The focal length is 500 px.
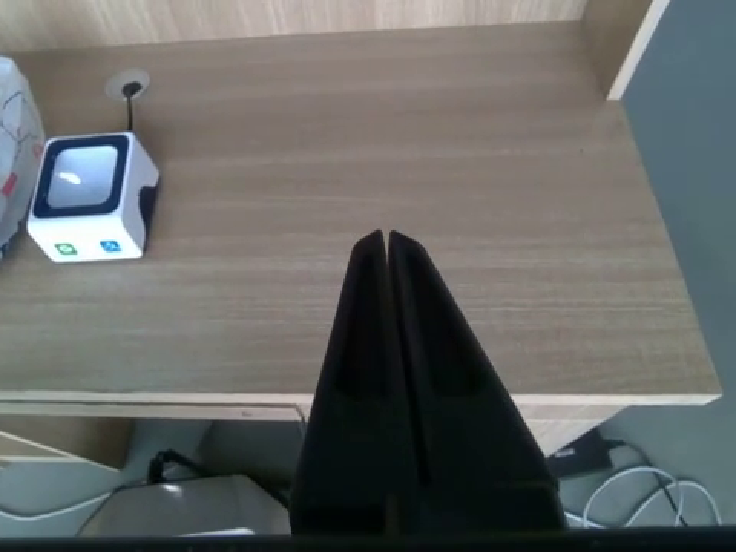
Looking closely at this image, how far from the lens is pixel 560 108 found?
1.884 ft

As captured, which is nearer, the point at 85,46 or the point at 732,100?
the point at 85,46

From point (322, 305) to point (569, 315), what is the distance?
22.0 cm

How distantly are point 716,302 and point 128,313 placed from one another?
51.31 inches

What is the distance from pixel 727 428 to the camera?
1.086 m

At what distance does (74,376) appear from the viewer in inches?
16.77

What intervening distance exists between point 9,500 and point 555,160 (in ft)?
4.009

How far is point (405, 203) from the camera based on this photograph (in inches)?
20.13

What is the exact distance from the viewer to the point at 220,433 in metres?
1.065

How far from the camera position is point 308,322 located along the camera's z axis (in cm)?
45.0

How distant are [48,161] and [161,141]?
124mm

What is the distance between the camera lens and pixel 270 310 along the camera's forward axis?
456 mm

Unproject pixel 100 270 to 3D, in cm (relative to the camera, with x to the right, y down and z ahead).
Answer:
(-26.2, -0.5, 47.6)

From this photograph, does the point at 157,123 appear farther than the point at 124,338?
Yes

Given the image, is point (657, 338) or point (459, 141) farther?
point (459, 141)

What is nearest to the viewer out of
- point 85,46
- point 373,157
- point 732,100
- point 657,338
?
point 657,338

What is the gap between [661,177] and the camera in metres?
1.391

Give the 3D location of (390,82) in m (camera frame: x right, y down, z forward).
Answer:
(0.026, -0.231, 0.595)

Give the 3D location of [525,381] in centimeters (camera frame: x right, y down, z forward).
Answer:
(13.1, 8.8, 42.4)

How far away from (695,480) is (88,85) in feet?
4.190

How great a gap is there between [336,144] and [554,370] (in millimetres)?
318

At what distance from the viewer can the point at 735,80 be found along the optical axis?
154.4 centimetres

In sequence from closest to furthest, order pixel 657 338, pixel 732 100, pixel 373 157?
pixel 657 338 → pixel 373 157 → pixel 732 100
